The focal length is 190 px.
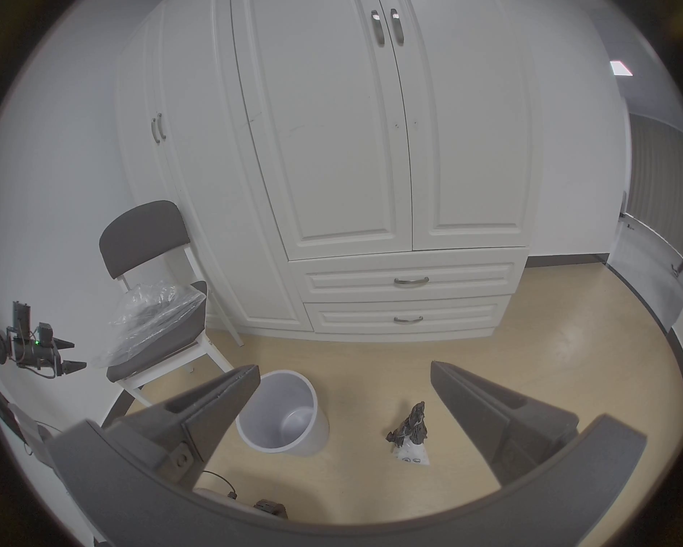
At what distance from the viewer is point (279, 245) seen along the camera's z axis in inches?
23.44

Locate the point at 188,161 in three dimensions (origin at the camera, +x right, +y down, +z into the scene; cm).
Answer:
(-52.2, -38.0, 46.7)

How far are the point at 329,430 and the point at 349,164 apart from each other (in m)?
0.806

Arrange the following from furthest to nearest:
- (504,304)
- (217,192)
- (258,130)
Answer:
(504,304), (217,192), (258,130)

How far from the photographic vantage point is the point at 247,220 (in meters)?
0.563

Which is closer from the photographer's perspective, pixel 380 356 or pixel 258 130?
pixel 258 130

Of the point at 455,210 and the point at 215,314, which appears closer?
the point at 455,210

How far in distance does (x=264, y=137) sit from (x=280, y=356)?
33.95 inches

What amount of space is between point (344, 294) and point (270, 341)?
534 mm

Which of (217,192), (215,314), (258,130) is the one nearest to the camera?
(258,130)

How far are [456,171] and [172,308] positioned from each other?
32.68 inches

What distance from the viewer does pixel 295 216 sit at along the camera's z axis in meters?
0.533

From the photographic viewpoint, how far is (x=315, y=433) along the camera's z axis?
384 mm

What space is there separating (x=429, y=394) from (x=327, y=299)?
51.1 cm

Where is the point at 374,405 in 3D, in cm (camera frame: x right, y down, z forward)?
(11.7, 46.1, 57.3)

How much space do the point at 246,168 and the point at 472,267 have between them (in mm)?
744

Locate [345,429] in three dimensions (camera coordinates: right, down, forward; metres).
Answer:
(0.012, 0.517, 0.514)

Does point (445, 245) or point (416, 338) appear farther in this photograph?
point (416, 338)

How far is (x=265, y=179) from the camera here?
48.1 cm

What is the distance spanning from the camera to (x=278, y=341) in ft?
2.949

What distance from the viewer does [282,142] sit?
0.420 m

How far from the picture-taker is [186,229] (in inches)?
24.42

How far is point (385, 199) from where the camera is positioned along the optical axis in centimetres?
46.7
